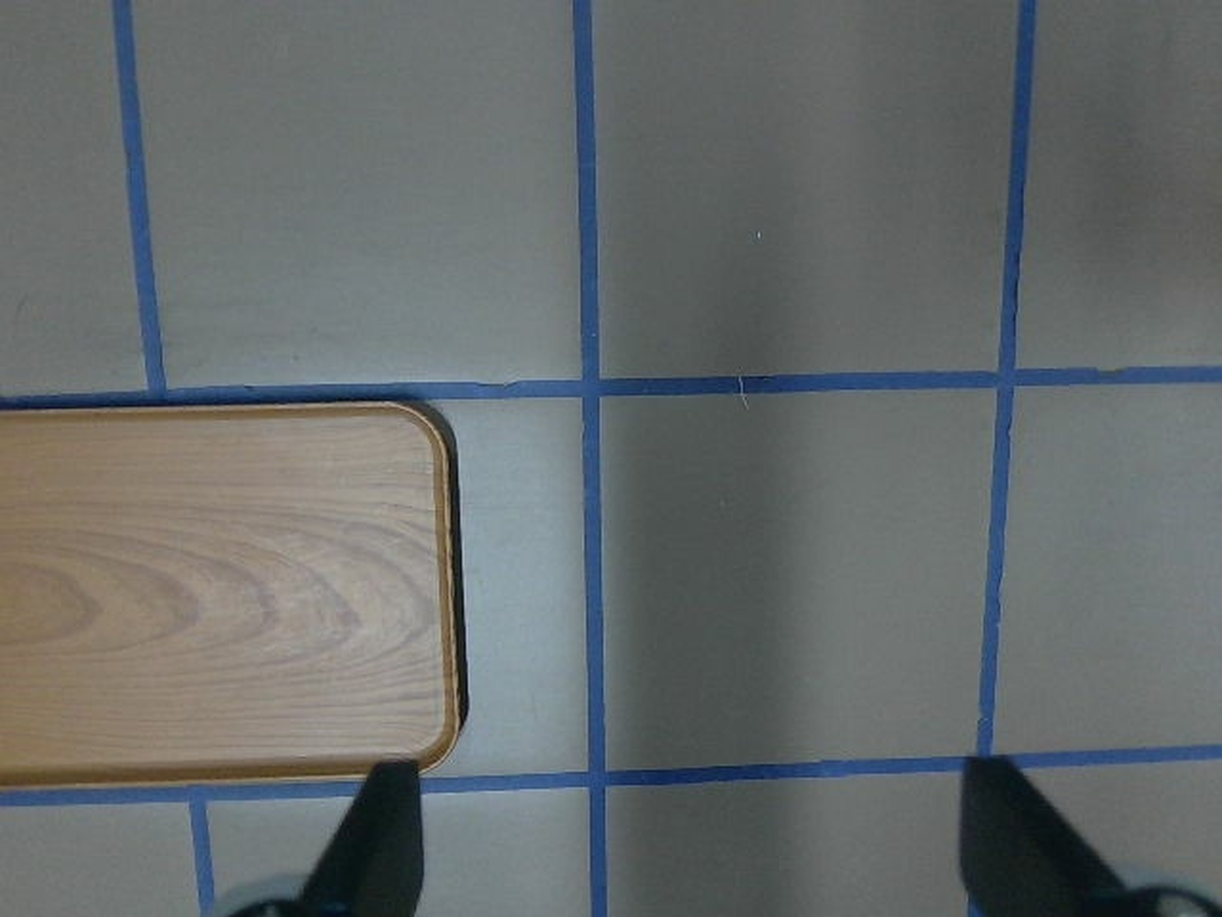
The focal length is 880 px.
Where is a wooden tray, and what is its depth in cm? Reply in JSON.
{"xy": [226, 577], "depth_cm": 51.3}
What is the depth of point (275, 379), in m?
0.499
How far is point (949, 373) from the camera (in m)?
0.516
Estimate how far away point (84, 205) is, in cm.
47.9
